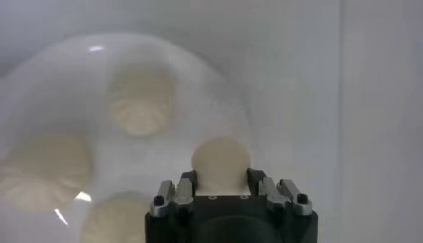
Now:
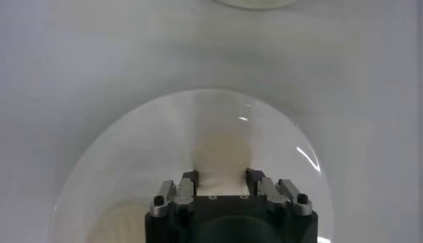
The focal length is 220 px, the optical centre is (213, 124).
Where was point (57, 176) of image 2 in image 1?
out of view
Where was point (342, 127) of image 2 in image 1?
[259, 99]
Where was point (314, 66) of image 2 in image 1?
[236, 44]
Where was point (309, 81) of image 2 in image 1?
[231, 57]
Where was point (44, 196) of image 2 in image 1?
out of view
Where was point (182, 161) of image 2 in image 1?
[105, 112]
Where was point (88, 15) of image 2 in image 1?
out of view
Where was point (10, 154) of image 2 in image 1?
out of view
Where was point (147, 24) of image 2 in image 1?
out of view
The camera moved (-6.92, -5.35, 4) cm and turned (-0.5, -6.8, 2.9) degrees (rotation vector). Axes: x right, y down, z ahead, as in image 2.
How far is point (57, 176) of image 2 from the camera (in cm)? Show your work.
In image 1: out of view, so can't triangulate
Depth ≈ 23.1 cm
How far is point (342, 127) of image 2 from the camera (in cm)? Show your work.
In image 1: (259, 99)
Lens distortion: small
Corrected for the turn = (259, 99) rotated by (0.5, 6.8, -2.9) degrees = (286, 93)
Disparity in x = 286 - 342 = -56 px
Pixels from centre = 286 - 213 = 73 px
Depth = (focal length * move right - pixels from centre * move ahead) / disparity = (220 * (-6.92) - 73 * 4) / (-56) = (-1522.4 - 292) / (-56) = -1814.4 / (-56) = 32.4 cm
